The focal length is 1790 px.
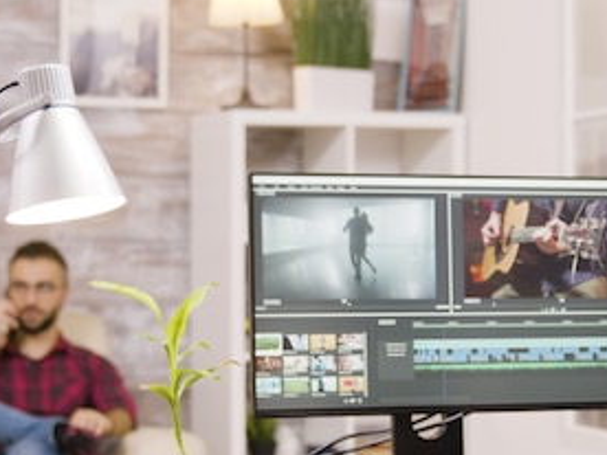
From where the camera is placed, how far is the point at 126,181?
5.53m

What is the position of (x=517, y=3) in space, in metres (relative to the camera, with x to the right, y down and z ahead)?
(0.64, -0.67, 5.31)

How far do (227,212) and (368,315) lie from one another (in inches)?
106

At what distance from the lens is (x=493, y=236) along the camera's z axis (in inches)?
105

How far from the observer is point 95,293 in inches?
217

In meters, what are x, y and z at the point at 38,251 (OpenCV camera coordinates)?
(-0.73, 0.07, 4.99)

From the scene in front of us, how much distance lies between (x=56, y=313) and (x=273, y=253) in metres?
2.52

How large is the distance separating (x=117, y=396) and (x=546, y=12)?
5.40 ft

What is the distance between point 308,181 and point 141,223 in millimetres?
2975

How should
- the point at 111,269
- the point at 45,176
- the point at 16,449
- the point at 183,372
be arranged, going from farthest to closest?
the point at 111,269, the point at 16,449, the point at 183,372, the point at 45,176

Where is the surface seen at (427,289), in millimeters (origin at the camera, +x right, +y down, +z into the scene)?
(183, 91, 2637)

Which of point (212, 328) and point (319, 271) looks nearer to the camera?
point (319, 271)

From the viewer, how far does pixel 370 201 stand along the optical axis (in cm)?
263

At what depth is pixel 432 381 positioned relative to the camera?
2.60 m

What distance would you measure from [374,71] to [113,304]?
3.73ft

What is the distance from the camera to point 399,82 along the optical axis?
583cm

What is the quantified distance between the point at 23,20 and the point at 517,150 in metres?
1.52

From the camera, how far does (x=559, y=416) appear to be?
5091 mm

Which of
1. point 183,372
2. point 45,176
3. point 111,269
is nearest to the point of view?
point 45,176

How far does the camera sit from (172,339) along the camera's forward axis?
92.4 inches

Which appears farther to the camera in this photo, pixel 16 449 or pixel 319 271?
pixel 16 449

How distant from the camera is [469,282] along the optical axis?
8.72ft

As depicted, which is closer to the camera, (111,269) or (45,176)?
(45,176)
